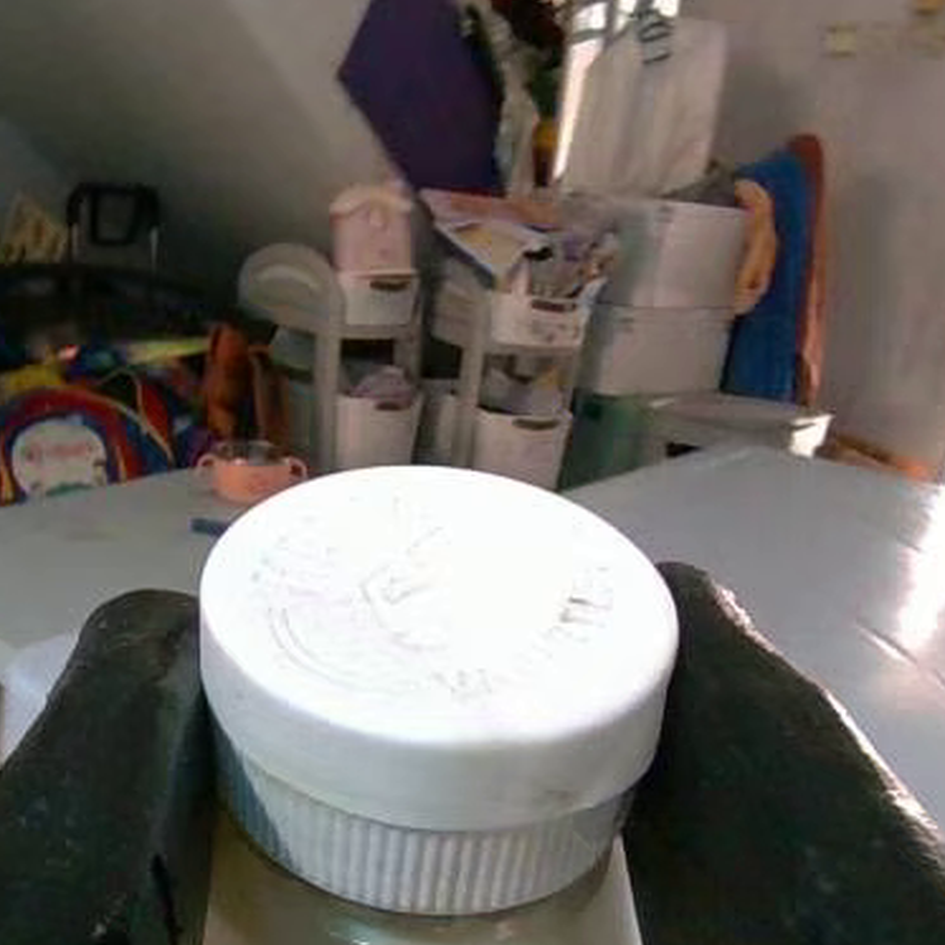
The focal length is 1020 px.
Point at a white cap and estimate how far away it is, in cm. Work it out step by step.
Location: (439, 649)
Edges: (206, 690), (665, 690)
Apparent size = 665 − 206 = 459 px
Real size ≈ 3.2 cm
Depth = focal length × real size / apparent size = 1020 × 3.2 / 459 = 7.1 cm
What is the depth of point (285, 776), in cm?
7.0
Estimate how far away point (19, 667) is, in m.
0.35
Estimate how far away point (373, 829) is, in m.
0.07
